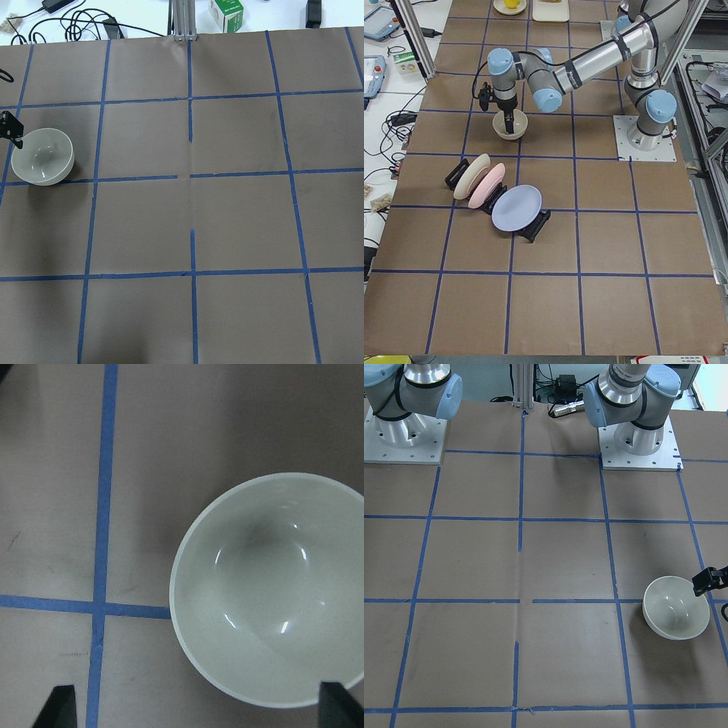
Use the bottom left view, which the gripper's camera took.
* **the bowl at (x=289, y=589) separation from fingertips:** 0.15 m
